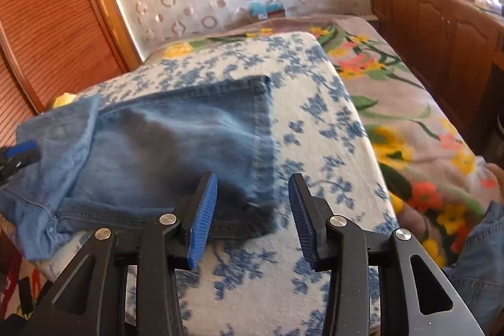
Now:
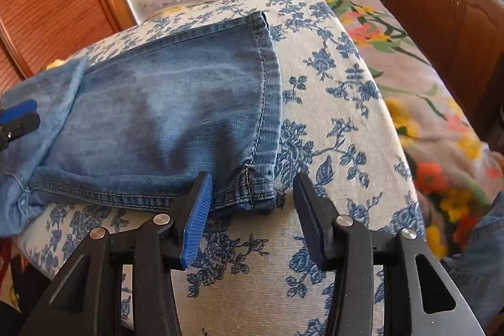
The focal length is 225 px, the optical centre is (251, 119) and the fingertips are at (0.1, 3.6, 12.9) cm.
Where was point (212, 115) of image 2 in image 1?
[218, 159]
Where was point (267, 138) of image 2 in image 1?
[265, 175]
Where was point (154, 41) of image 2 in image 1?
[165, 93]
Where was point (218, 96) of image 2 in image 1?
[223, 143]
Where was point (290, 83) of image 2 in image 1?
[290, 127]
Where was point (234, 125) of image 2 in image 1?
[236, 168]
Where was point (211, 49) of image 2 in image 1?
[216, 107]
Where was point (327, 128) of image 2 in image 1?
[319, 164]
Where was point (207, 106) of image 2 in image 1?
[214, 151]
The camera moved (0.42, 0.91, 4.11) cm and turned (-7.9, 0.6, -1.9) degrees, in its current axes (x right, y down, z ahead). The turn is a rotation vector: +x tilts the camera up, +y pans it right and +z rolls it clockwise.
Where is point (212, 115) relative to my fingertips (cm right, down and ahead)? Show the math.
Match in image 1: (218, 159)
Lens distortion: small
Corrected for the turn = (218, 159) rotated by (7.9, -0.6, 1.9) degrees = (215, 126)
Shift in y = 126 - 115 = 11 px
Pixels from centre = 126 - 119 = 7 px
Depth = (focal length * move down - pixels from centre * move ahead) / shift = (225 * 0.91 - 7 * 4.11) / 11 = (204.75 - 28.77) / 11 = 175.98 / 11 = 16.0 cm
Right of the camera = (x - centre x) * depth / focal length = (212 - 251) * 16.0 / 225 = -2.8 cm
Down from the camera = (y - centre y) * depth / focal length = (115 - 119) * 16.0 / 225 = -0.3 cm
From the fingertips = (right, down, depth) - fingertips = (-2.8, -0.3, 16.0) - (0.1, 3.6, 12.9) = (-2.9, -3.9, 3.1) cm
Between the fingers? no
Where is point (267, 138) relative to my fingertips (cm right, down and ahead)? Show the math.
Match in image 1: (265, 175)
Lens distortion: small
Corrected for the turn = (265, 175) rotated by (7.9, -0.6, 1.9) degrees = (261, 143)
Shift in x = 261 - 267 = -6 px, too small to triangulate
Depth: about 13.5 cm
Right of the camera = (x - centre x) * depth / focal length = (267 - 251) * 13.5 / 225 = 1.0 cm
Down from the camera = (y - centre y) * depth / focal length = (138 - 119) * 13.5 / 225 = 1.1 cm
From the fingertips = (right, down, depth) - fingertips = (1.0, 1.1, 13.5) - (0.1, 3.6, 12.9) = (0.9, -2.5, 0.6) cm
Between the fingers? no
